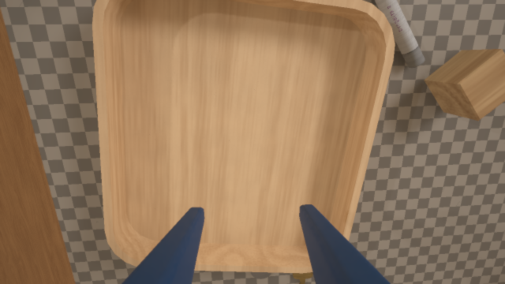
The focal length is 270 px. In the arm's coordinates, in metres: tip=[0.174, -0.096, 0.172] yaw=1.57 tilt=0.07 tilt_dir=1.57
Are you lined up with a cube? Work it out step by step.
Cube: at (470, 82)
Where the gripper would land: (242, 147)
Error right in the picture: about 0.168 m
Error up in the picture: about 0.055 m
Picture right, in the arm's axes = (cos(yaw), sin(yaw)) = (cos(1.57), sin(1.57)) = (0.001, 1.000)
Picture up, in the arm's axes = (-sin(yaw), cos(yaw)) = (-1.000, 0.001)
Move = error right * picture right + error up * picture up = 0.168 * (0.001, 1.000) + 0.055 * (-1.000, 0.001) = (-0.055, 0.168) m
Target = tip + move = (0.174, -0.096) + (-0.055, 0.168) = (0.119, 0.072) m
Distance to move = sqrt((-0.055)^2 + 0.168^2) = 0.177 m
Lined up (within 0.02 m)? 0.177 >= 0.02, so no
